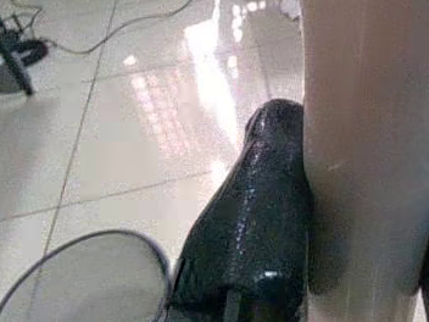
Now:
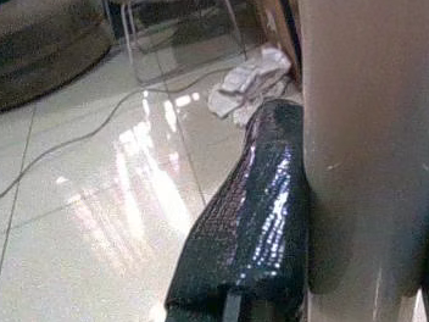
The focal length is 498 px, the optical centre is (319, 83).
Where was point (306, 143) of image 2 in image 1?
on the gripper
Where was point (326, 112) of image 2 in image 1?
on the gripper
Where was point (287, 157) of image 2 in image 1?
on the gripper
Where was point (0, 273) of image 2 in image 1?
[84, 114]
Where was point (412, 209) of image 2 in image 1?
on the gripper
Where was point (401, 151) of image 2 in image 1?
on the gripper
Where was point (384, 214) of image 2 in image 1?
on the gripper
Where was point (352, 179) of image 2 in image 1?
on the gripper
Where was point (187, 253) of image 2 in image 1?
on the gripper
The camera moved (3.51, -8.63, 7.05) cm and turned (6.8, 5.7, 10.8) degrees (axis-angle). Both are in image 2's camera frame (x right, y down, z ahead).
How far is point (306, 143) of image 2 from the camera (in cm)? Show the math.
Match in image 1: it moves with the camera, so can't triangulate
Estimated depth ≈ 6.7 cm
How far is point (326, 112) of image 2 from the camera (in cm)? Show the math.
Match in image 1: it moves with the camera, so can't triangulate
Estimated depth ≈ 6.1 cm
